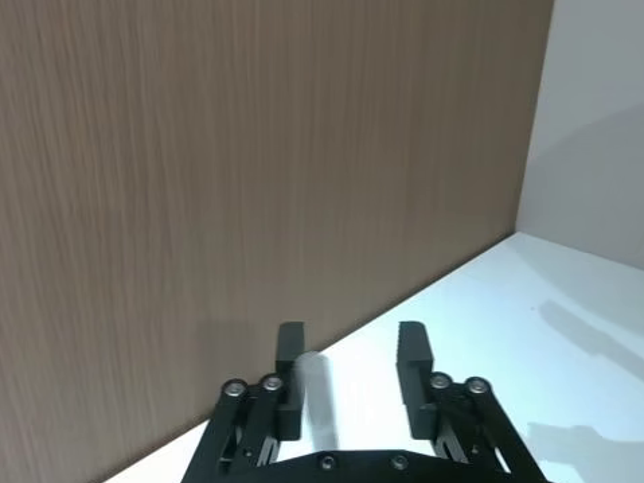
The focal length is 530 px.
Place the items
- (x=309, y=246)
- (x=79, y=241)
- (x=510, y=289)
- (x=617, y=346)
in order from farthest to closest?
(x=510, y=289)
(x=617, y=346)
(x=309, y=246)
(x=79, y=241)

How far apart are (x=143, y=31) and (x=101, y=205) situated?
0.326 ft

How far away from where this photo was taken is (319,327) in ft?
1.63

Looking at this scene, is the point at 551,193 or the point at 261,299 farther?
the point at 551,193

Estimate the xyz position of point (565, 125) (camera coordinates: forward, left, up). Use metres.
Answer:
(0.677, -0.317, 0.151)

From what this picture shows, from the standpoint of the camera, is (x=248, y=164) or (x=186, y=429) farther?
(x=186, y=429)

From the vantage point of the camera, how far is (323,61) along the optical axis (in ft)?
1.29

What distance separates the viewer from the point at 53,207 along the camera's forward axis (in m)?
0.28

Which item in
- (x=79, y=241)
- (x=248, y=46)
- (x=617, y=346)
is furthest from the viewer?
(x=617, y=346)

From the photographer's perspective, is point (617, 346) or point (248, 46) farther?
point (617, 346)

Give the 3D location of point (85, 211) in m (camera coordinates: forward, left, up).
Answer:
(0.298, 0.133, 0.017)

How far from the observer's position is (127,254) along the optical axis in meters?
0.33

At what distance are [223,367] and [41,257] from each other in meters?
0.18

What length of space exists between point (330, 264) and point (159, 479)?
0.22 meters

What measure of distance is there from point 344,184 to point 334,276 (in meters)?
0.09

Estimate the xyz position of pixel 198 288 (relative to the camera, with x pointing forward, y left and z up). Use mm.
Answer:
(377, 87, -33)

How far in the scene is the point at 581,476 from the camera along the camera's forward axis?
370 mm

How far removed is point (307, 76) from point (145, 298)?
19.4cm

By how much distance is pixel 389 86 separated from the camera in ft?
1.51

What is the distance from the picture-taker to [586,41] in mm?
629

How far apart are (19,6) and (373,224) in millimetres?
339

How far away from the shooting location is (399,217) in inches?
21.27

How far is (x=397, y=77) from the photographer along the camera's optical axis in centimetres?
46.4
